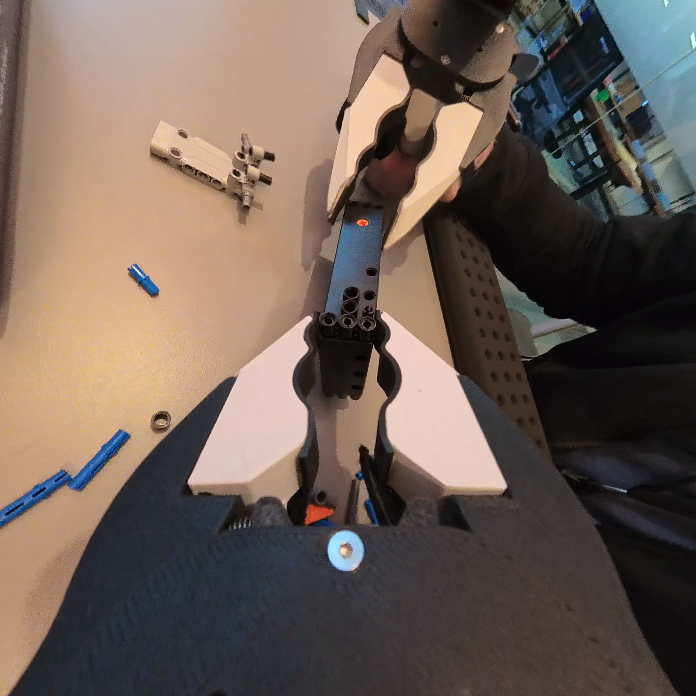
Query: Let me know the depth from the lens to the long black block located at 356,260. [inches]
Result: 6 in
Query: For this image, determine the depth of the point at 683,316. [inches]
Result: 11 in
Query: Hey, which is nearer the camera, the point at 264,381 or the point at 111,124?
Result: the point at 264,381
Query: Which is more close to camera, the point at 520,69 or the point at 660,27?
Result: the point at 520,69
